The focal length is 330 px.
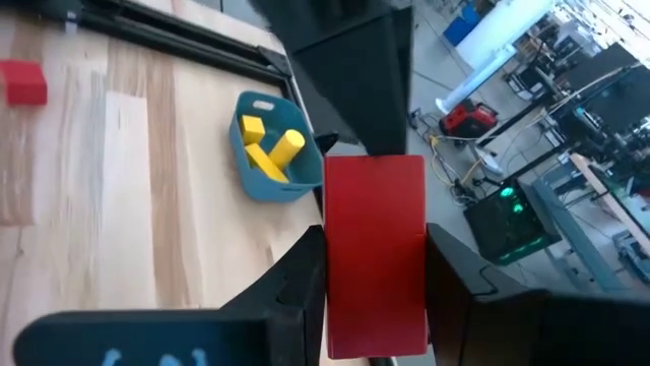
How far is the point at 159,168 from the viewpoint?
0.377 metres

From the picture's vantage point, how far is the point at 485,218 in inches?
95.17

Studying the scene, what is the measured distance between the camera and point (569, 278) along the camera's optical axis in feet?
9.400

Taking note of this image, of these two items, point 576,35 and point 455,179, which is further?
point 576,35

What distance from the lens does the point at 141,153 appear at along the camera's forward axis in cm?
37.4

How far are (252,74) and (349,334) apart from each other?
557mm

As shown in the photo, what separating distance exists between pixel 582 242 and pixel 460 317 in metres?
2.740

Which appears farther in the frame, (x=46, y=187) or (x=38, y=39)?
(x=38, y=39)

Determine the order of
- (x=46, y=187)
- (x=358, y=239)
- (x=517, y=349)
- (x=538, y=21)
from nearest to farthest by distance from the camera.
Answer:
(x=517, y=349) < (x=358, y=239) < (x=46, y=187) < (x=538, y=21)

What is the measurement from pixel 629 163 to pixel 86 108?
324.5 centimetres

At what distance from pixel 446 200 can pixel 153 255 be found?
98.41 inches

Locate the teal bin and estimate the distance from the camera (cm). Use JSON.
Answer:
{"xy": [266, 154], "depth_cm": 48.5}

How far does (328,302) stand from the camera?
0.315 feet

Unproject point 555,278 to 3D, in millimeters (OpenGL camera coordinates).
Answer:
(1922, -791, -2756)

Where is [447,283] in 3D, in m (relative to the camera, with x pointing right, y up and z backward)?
(0.025, -0.020, -0.068)

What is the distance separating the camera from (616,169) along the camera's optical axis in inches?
96.65

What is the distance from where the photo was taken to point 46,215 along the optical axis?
28.6 cm

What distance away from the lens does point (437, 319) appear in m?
0.073
